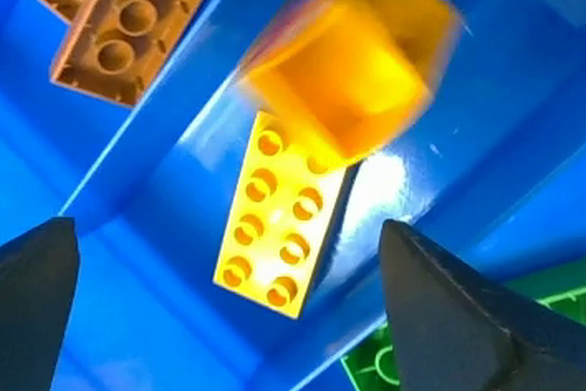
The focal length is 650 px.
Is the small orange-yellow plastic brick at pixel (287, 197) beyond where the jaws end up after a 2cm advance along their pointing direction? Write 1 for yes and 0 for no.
1
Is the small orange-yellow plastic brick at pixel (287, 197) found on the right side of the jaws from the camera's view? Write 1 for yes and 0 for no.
1
